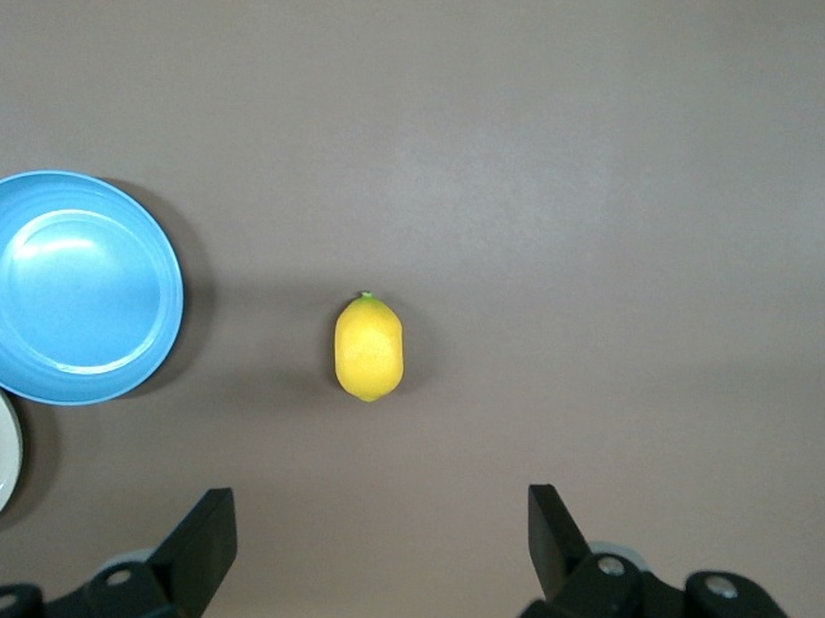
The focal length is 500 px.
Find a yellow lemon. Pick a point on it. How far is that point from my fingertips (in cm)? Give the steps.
Where the fingertips would meet: at (382, 492), depth ≈ 16.4 cm
Yellow lemon: at (368, 349), depth ≈ 40.4 cm
Forward = object depth - fingertip depth = 40.4 - 16.4 = 24.0 cm
Right of the fingertips ≈ -2.7 cm
Down from the fingertips ≈ -2.9 cm
Straight-line distance = sqrt(forward^2 + right^2 + down^2) = sqrt(24.0^2 + (-2.7)^2 + (-2.9)^2) = 24.3 cm
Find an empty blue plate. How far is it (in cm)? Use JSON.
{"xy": [84, 289], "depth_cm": 43.1}
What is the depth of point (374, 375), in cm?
40.8
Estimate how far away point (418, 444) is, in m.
0.474
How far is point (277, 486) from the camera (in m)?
0.473
